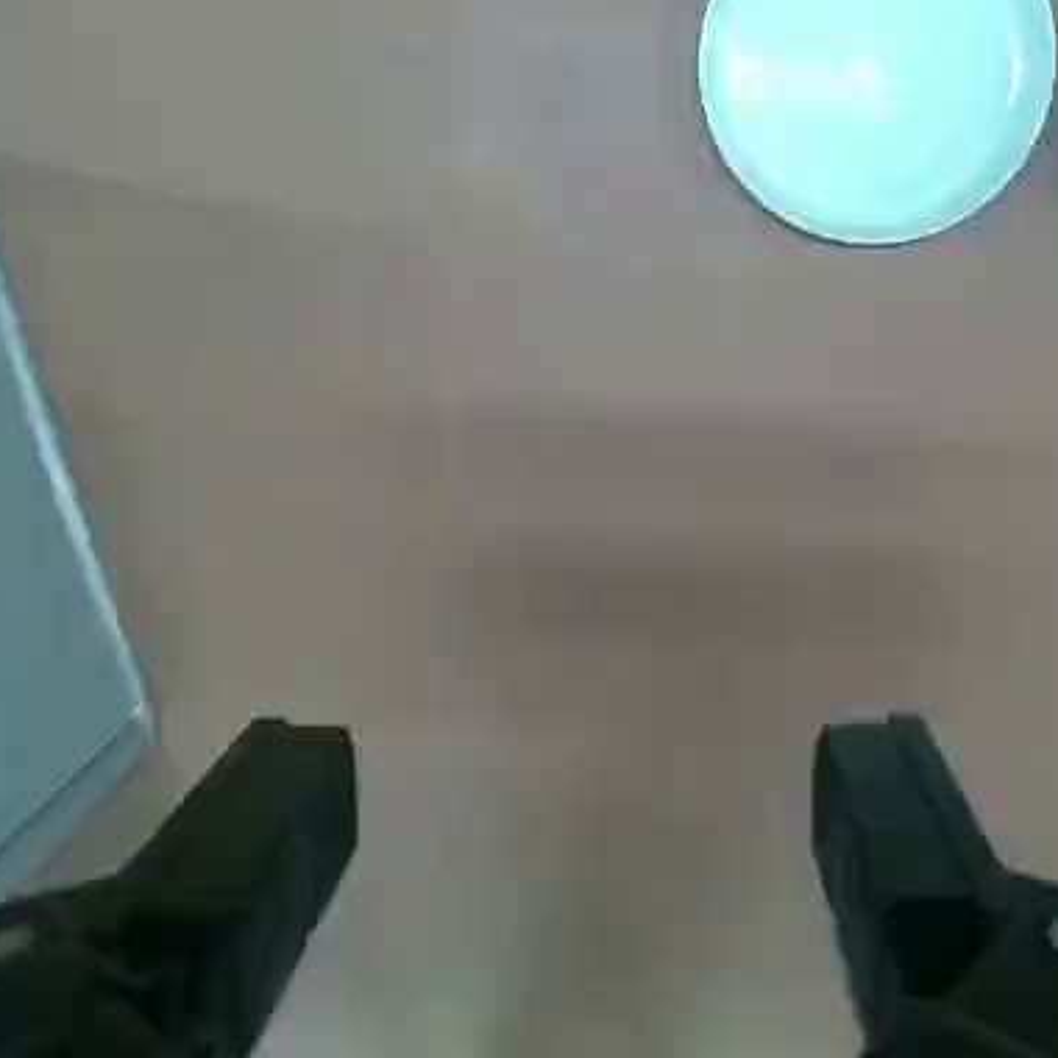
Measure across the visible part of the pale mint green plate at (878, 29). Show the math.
True span ≈ 18.6 cm
Opposite edges: (700, 59), (1053, 59)
Span in pixels = 1053 − 700 = 353 px
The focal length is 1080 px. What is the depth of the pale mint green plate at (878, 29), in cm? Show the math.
Distance from the camera = focal length × true span / span in pixels = 1080 × 18.6 / 353 = 56.9 cm
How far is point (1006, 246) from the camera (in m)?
0.588
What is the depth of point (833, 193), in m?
0.580
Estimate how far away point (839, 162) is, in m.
0.578
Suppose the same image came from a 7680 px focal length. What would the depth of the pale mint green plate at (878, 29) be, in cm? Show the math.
Distance from the camera = focal length × true span / span in pixels = 7680 × 18.6 / 353 = 404.7 cm
